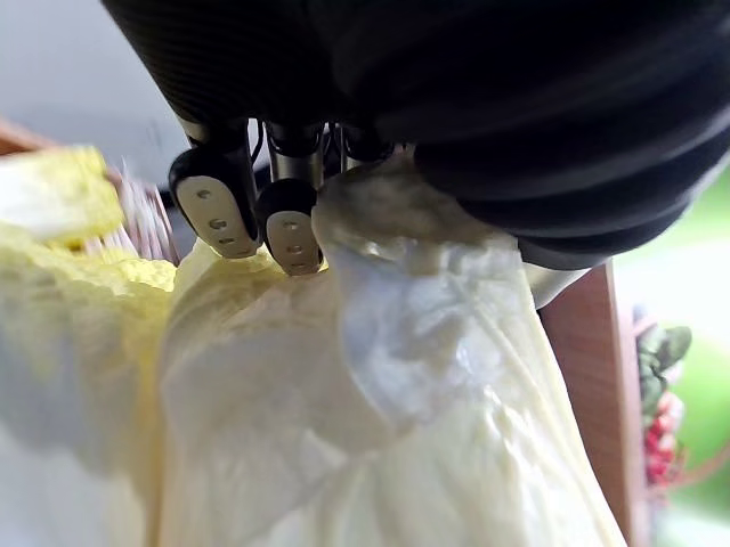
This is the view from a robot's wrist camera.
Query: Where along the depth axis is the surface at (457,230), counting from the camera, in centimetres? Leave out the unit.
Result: 7.8
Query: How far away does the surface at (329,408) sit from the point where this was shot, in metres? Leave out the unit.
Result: 0.079
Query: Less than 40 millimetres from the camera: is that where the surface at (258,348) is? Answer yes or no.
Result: No.
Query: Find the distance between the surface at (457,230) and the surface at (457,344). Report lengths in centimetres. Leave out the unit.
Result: 2.6
